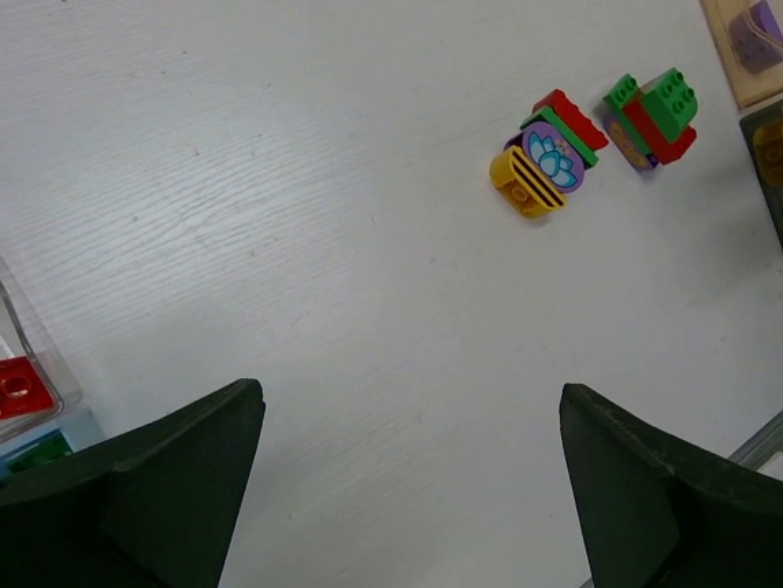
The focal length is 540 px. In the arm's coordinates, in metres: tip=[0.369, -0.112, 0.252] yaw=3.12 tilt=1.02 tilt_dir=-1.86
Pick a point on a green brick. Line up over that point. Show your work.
Green brick: at (671, 103)
Spot straight below the gripper: (284, 382)
Error right in the picture ≈ 0.285 m
Error up in the picture ≈ 0.223 m
Picture right, in the arm's axes = (cos(yaw), sin(yaw)) = (cos(3.12), sin(3.12)) = (-1.000, 0.022)
Picture up, in the arm's axes = (-sin(yaw), cos(yaw)) = (-0.022, -1.000)
Move = error right × picture right + error up × picture up = 0.285 × (-1.000, 0.022) + 0.223 × (-0.022, -1.000) = (-0.290, -0.217) m
New position = tip + move = (0.369, -0.112) + (-0.290, -0.217) = (0.079, -0.329) m
Distance to move = √((-0.290)² + (-0.217)²) = 0.362 m
Lined up already (within 0.02 m)? 0.362 ≥ 0.02, so no
